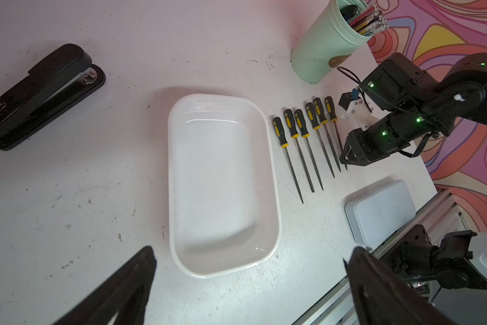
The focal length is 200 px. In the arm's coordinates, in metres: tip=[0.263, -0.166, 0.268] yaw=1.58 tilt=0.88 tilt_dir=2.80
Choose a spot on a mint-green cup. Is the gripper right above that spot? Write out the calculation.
Mint-green cup: pixel (329, 42)
Where the gripper would land: (189, 232)
Error right in the picture ≈ 0.232 m
Error up in the picture ≈ 0.337 m
Picture right, in the arm's axes = (cos(yaw), sin(yaw)) = (cos(1.58), sin(1.58)) = (-0.009, 1.000)
Picture up, in the arm's axes = (-sin(yaw), cos(yaw)) = (-1.000, -0.009)
Move = error right · picture right + error up · picture up = 0.232 · (-0.009, 1.000) + 0.337 · (-1.000, -0.009) = (-0.339, 0.229) m
Goal = tip + move = (0.263, -0.166) + (-0.339, 0.229) = (-0.076, 0.063) m
Length of the move = √((-0.339)² + 0.229²) = 0.409 m
Lined up (within 0.02 m)? 0.409 ≥ 0.02, so no
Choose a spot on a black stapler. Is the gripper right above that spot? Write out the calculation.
Black stapler: pixel (65, 77)
Where the gripper would land: (189, 232)
Error right in the picture ≈ -0.185 m
Error up in the picture ≈ 0.189 m
Picture right, in the arm's axes = (cos(yaw), sin(yaw)) = (cos(1.58), sin(1.58)) = (-0.009, 1.000)
Picture up, in the arm's axes = (-sin(yaw), cos(yaw)) = (-1.000, -0.009)
Move = error right · picture right + error up · picture up = -0.185 · (-0.009, 1.000) + 0.189 · (-1.000, -0.009) = (-0.187, -0.187) m
Goal = tip + move = (0.263, -0.166) + (-0.187, -0.187) = (0.076, -0.353) m
Length of the move = √((-0.187)² + (-0.187)²) = 0.264 m
Lined up (within 0.02 m)? 0.264 ≥ 0.02, so no
